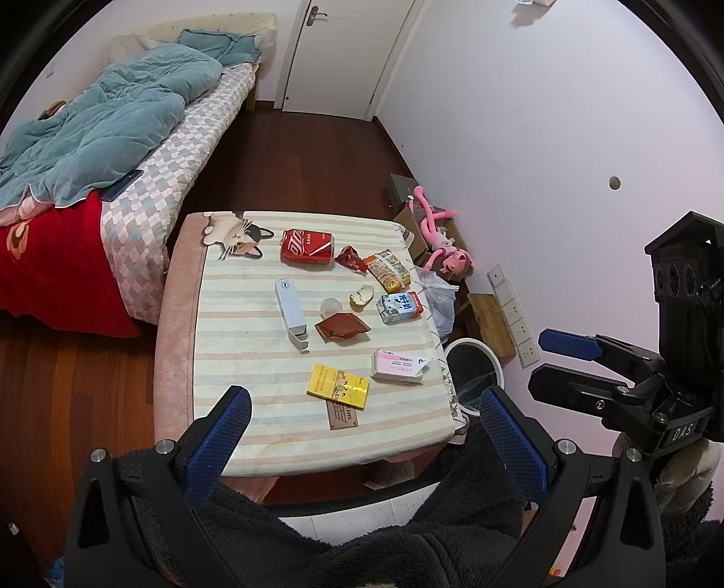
Operator: The spot at pixel 266,320 is how far from the camera (mm)?
Robot: Approximately 493 mm.
Operator: Is the distance from the camera to the spot at pixel 379,274 greater than the distance to the spot at pixel 210,463?
Robot: Yes.
Operator: What depth does the camera see the spot at pixel 402,306 at (mm)?
Robot: Approximately 567 mm.
Operator: What is the depth separation between the spot at pixel 339,251 and the spot at pixel 431,262, the farther of the two (mm)?
Robot: Approximately 453 mm.
